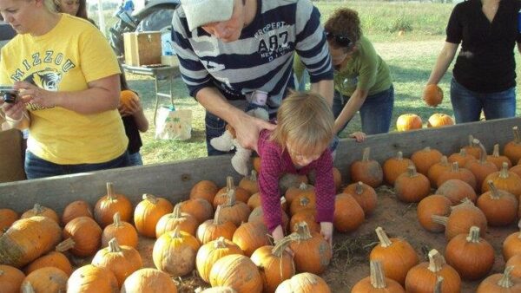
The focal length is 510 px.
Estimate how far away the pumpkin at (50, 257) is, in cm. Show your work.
Edge pixels: (26, 268), (73, 268)
True size ~ 21.3 cm
Apparent size = 73 - 26 = 47 px
Distance = focal length * true size / apparent size = 510 * 21.3 / 47 = 231.1 cm
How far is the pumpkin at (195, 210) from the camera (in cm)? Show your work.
Edge pixels: (180, 209), (213, 209)
True size ~ 17.6 cm
Apparent size = 213 - 180 = 33 px
Distance = focal length * true size / apparent size = 510 * 17.6 / 33 = 272.0 cm
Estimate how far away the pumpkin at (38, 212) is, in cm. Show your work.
Edge pixels: (21, 215), (59, 220)
True size ~ 20.6 cm
Apparent size = sqrt((59 - 21)**2 + (220 - 215)**2) = 38 px
Distance = focal length * true size / apparent size = 510 * 20.6 / 38 = 276.5 cm
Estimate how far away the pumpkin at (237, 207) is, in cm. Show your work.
Edge pixels: (235, 190), (221, 218)
True size ~ 16.2 cm
Apparent size = sqrt((235 - 221)**2 + (218 - 190)**2) = 31 px
Distance = focal length * true size / apparent size = 510 * 16.2 / 31 = 266.5 cm
